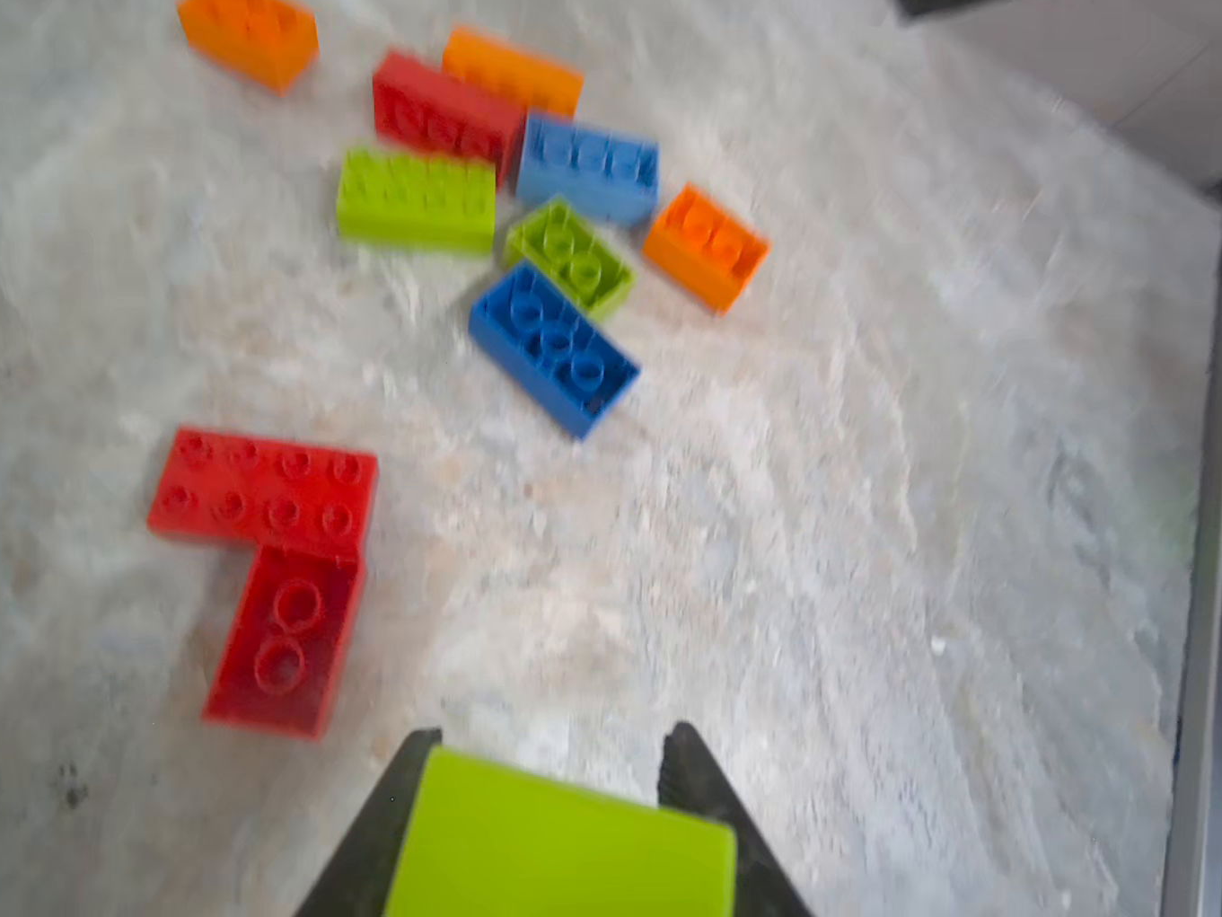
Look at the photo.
The width of the red lego at pixel x=280, y=672 is 3.2 centimetres.
